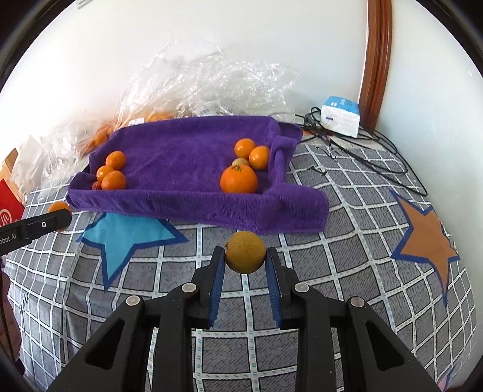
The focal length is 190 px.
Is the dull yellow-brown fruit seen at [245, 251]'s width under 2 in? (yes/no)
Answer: yes
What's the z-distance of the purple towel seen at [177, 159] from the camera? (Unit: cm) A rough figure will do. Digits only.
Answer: 27
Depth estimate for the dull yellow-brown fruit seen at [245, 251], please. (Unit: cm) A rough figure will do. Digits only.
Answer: 11
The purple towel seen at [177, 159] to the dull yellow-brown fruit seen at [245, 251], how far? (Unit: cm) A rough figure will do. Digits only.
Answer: 22
